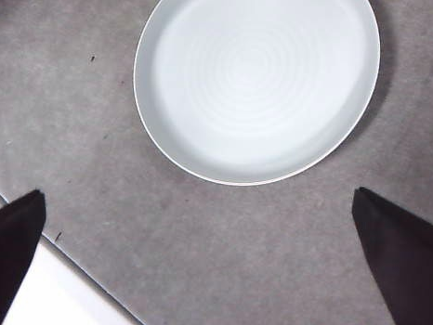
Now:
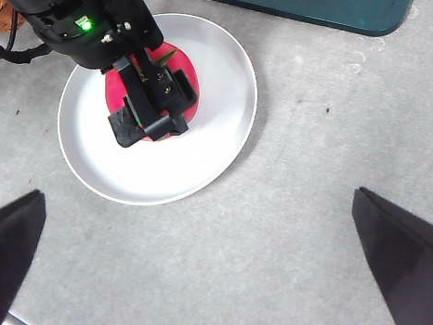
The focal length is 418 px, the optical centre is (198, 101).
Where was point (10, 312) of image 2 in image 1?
[86, 271]
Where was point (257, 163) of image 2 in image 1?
[370, 148]
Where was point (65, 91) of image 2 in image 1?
[142, 39]
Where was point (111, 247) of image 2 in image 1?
[189, 222]
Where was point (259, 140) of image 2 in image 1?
[375, 118]
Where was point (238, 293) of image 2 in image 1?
[332, 300]
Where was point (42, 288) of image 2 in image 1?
[116, 252]
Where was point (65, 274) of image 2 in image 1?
[140, 242]
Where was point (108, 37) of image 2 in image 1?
moved
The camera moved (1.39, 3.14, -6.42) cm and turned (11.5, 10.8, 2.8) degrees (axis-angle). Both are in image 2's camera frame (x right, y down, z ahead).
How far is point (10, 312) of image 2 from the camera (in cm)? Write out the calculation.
Match in image 1: (86, 271)
Lens distortion: small
Without the rotation = (86, 271) rotated by (-11.5, -10.8, -2.8) degrees = (-11, 407)
Shift in y = 407 − 312 = 95 px
Pixels from centre = 407 − 101 = 306 px
Depth = (focal length × move down − pixels from centre × move ahead) ÷ shift = (418 × 3.14 − 306 × (-6.42)) ÷ 95 = (1312.52 − (-1964.52)) ÷ 95 = 3277.04 ÷ 95 = 34.5 cm
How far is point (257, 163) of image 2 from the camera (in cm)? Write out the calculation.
Match in image 1: (370, 148)
Lens distortion: small
Without the rotation = (370, 148) rotated by (-11.5, -10.8, -2.8) degrees = (292, 224)
Shift in y = 224 − 163 = 61 px
Pixels from centre = 224 − 101 = 123 px
Depth = (focal length × move down − pixels from centre × move ahead) ÷ shift = (418 × 3.14 − 123 × (-6.42)) ÷ 61 = (1312.52 − (-789.66)) ÷ 61 = 2102.18 ÷ 61 = 34.5 cm
